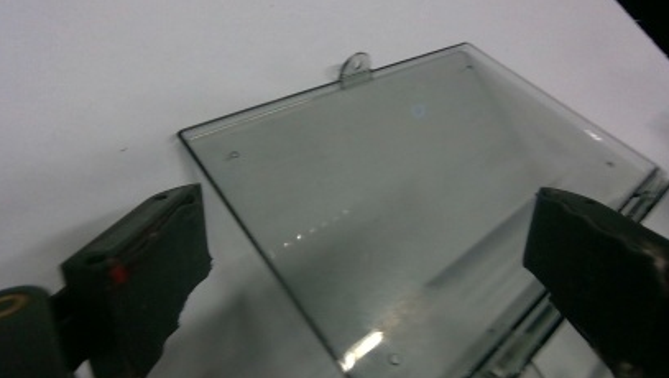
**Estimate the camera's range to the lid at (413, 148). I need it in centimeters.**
Roughly 18.0 centimeters from the viewpoint.

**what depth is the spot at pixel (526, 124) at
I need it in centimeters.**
The camera is 22.1 centimeters from the spot at pixel (526, 124).

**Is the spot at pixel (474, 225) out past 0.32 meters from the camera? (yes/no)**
No.

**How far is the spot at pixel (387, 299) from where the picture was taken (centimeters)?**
14.2 centimeters from the camera.

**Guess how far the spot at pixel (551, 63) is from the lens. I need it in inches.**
It's roughly 10.3 inches from the lens.

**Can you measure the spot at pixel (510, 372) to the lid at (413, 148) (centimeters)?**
It's about 10.7 centimeters.

